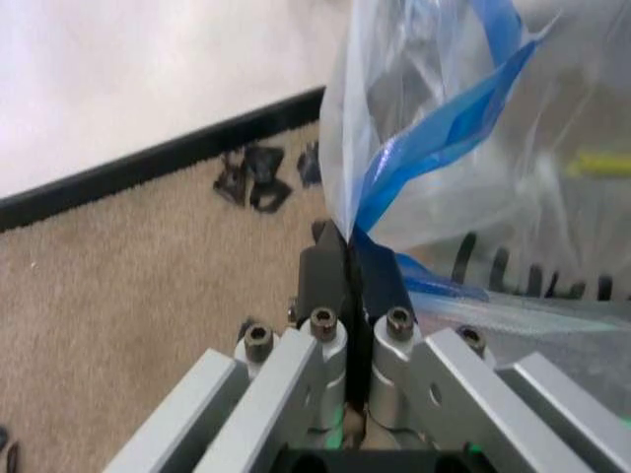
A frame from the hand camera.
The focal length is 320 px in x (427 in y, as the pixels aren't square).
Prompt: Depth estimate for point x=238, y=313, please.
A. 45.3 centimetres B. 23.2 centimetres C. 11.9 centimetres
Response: A

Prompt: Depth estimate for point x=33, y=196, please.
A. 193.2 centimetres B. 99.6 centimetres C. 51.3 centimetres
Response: C

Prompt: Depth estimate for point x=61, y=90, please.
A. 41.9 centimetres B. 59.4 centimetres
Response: A

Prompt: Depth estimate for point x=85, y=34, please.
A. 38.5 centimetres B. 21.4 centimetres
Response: A

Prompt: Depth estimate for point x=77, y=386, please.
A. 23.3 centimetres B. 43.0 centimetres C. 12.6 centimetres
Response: B

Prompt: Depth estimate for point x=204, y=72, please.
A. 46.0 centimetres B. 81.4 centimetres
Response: A

